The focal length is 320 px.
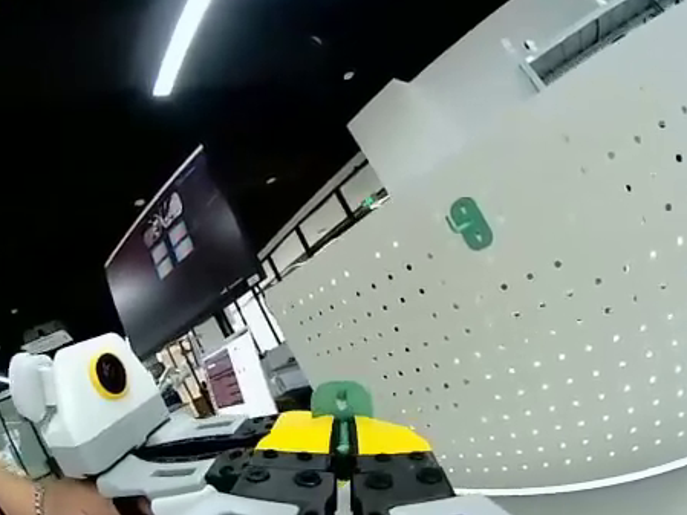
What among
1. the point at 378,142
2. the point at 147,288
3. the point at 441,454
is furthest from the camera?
the point at 378,142

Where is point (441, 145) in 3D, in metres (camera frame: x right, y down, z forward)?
(0.831, -0.951, 2.550)

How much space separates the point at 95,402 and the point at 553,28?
3.015m

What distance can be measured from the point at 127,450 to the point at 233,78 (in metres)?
2.600

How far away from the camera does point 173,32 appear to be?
46.17 inches

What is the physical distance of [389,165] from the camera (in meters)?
2.878

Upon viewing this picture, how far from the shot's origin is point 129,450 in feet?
0.390

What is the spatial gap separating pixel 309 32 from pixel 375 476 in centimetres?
264.0

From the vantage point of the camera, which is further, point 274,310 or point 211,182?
point 211,182

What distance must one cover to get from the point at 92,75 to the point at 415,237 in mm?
2271

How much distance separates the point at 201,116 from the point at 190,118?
0.093 meters

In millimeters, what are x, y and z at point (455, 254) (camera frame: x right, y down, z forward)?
(96, -3, 269)

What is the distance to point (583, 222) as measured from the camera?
188 millimetres

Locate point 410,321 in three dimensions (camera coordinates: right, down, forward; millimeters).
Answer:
(68, 65, 319)

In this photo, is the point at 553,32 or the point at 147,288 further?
the point at 553,32

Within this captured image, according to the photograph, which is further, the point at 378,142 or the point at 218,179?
the point at 378,142

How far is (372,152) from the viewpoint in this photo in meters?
2.952

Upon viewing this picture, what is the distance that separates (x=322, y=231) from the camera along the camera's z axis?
4412 millimetres

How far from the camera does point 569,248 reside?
0.199 metres

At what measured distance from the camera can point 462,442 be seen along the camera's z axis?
0.308 m

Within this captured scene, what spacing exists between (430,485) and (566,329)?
0.221 metres

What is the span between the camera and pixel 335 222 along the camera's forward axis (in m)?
4.227

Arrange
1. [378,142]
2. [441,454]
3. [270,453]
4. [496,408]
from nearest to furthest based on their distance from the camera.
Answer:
[270,453] < [496,408] < [441,454] < [378,142]
